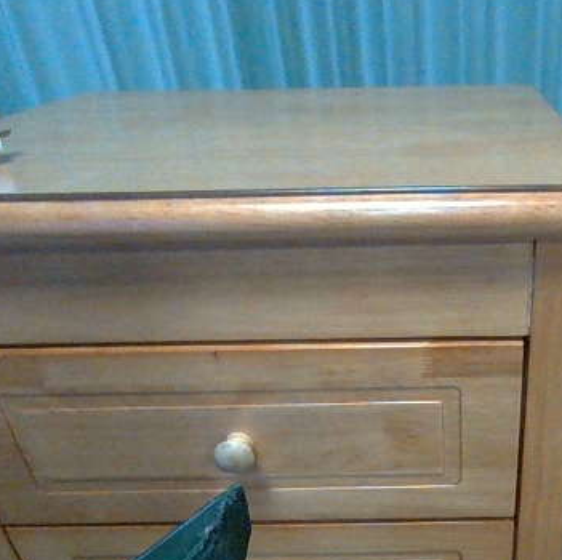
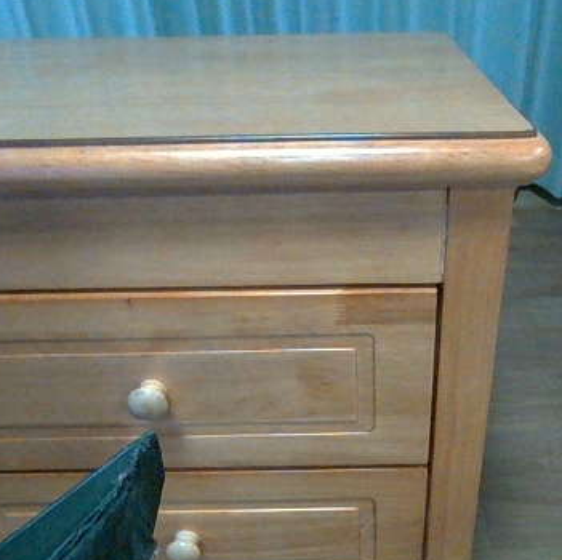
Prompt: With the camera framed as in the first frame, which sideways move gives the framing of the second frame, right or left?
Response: Right

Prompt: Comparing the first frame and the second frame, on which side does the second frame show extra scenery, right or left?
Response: Right

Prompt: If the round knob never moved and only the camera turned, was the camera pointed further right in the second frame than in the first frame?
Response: Yes

